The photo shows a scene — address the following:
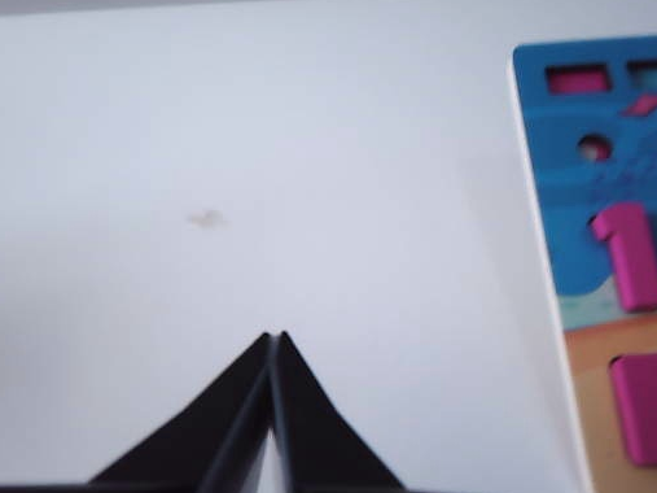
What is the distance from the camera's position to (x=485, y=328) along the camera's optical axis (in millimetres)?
291

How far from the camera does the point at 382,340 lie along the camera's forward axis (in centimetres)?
28.8

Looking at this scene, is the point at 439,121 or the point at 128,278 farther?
the point at 439,121

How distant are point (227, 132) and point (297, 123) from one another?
4.7 cm

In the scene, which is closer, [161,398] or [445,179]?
[161,398]

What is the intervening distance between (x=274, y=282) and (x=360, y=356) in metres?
0.061

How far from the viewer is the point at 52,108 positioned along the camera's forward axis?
0.407 meters

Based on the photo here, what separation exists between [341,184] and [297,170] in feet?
0.098

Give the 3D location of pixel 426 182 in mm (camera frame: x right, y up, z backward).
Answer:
(57, 37, -345)

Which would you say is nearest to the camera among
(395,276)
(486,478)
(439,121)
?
(486,478)

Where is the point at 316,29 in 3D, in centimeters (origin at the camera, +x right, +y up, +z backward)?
(-0.9, 16.7, -45.5)

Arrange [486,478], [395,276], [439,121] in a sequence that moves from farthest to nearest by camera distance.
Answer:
[439,121], [395,276], [486,478]

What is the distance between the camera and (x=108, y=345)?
283 millimetres

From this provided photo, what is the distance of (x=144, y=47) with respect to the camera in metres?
0.444

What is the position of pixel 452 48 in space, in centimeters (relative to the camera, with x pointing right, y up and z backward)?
(9.1, 14.5, -43.7)

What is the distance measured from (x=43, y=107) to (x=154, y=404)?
252mm

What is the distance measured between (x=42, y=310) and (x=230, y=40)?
253mm

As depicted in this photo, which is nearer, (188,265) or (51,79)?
(188,265)

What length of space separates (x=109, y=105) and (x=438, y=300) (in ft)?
0.872

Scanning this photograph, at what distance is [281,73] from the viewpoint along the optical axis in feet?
1.390

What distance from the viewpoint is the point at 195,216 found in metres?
0.330

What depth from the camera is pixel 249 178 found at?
1.170 ft

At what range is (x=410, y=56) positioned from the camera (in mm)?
433
